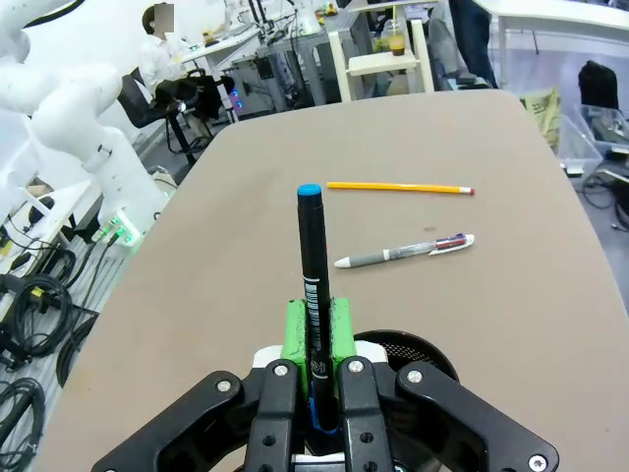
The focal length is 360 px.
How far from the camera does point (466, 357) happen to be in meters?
0.257

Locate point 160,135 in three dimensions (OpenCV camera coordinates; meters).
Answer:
(-1.498, -1.046, 3.129)

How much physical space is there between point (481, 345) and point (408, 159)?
0.289 m

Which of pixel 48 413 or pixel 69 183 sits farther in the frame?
pixel 69 183

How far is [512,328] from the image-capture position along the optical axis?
0.857ft

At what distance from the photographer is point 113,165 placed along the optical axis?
63.5cm

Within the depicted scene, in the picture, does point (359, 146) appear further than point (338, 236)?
Yes

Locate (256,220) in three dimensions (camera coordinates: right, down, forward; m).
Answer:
(-0.076, -0.029, 0.457)

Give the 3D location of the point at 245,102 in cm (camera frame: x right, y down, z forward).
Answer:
(-55.1, -110.7, 263.1)

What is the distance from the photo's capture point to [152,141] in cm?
306.8

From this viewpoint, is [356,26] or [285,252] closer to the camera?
[285,252]

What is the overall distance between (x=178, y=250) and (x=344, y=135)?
31.7cm

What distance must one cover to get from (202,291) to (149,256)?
0.136 metres

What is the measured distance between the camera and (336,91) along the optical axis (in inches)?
90.99

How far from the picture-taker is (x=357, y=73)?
1.436 metres

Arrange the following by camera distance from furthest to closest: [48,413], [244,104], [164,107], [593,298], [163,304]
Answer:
[244,104], [164,107], [48,413], [163,304], [593,298]

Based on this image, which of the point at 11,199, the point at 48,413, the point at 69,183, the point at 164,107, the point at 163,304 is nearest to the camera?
the point at 163,304

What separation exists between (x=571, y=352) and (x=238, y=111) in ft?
9.206

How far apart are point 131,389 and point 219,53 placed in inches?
102.42

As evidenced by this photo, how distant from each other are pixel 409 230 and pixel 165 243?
330 mm

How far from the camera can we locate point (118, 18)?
235.0 cm

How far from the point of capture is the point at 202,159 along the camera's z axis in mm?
638

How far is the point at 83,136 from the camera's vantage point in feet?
1.829
